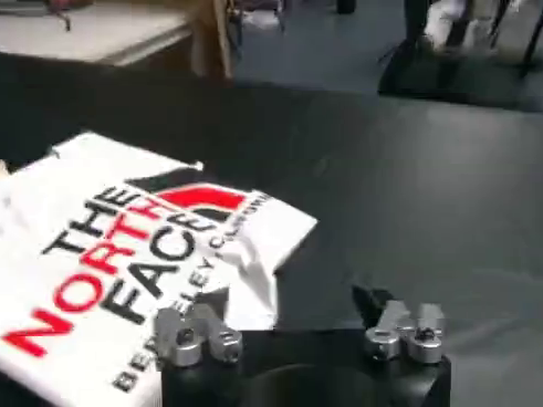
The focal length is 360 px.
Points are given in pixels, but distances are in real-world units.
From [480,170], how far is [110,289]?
1.232ft

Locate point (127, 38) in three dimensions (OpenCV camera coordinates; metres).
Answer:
(-0.392, -0.450, 0.985)

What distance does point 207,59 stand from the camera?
1.282 metres

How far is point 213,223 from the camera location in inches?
11.65

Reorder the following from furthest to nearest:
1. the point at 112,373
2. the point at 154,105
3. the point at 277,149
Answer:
1. the point at 154,105
2. the point at 277,149
3. the point at 112,373

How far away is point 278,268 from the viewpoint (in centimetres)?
29.2

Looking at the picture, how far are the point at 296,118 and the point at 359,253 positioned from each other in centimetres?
26.7

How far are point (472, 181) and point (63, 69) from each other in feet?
2.613

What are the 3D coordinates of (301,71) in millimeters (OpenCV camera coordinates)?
(262, -1159, 3175)

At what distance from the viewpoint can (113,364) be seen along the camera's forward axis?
0.206 meters

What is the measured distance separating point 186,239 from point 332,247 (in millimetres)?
122

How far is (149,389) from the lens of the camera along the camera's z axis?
7.65 inches

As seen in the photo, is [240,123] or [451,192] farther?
[240,123]

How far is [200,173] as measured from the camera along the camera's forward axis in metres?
0.412

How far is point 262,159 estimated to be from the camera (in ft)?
1.408

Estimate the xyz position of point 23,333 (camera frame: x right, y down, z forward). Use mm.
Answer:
(-156, 82, 225)

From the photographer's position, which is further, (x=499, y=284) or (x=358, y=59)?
(x=358, y=59)

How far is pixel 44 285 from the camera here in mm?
254

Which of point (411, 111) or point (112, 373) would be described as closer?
point (112, 373)

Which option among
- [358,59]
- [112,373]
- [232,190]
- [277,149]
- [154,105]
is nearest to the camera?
[112,373]

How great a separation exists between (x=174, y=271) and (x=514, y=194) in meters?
0.329

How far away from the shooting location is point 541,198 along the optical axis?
1.121 ft

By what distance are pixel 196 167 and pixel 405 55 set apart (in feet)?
4.523
